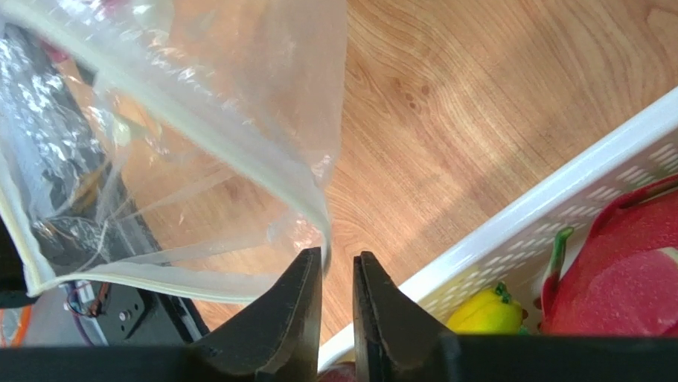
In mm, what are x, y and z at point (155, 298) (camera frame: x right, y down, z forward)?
(-176, 103, 455)

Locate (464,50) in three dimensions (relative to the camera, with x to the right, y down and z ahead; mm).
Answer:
(67, -75, 258)

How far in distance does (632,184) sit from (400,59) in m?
0.149

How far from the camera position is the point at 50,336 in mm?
604

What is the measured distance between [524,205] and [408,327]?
9.3 cm

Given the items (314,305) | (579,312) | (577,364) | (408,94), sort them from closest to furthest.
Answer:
(577,364) → (314,305) → (579,312) → (408,94)

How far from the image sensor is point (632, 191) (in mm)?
176

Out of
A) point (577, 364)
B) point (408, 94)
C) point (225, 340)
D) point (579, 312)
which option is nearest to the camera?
point (577, 364)

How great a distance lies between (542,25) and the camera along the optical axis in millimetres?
234

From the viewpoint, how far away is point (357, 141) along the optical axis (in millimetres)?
303

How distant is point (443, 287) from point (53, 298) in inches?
22.56

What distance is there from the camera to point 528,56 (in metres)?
0.239

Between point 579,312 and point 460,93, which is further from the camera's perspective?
point 460,93

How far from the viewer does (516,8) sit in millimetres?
240

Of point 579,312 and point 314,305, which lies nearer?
point 314,305

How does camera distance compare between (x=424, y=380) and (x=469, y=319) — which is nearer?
(x=424, y=380)

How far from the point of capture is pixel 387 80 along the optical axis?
0.287 m

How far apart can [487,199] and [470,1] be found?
10.4cm

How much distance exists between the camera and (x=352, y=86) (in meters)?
0.302

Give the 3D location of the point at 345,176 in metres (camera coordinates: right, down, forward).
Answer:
(0.004, -0.009, 0.312)

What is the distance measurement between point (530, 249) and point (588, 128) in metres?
0.073

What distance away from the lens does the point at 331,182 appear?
1.046 ft

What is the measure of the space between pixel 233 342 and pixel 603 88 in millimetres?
212
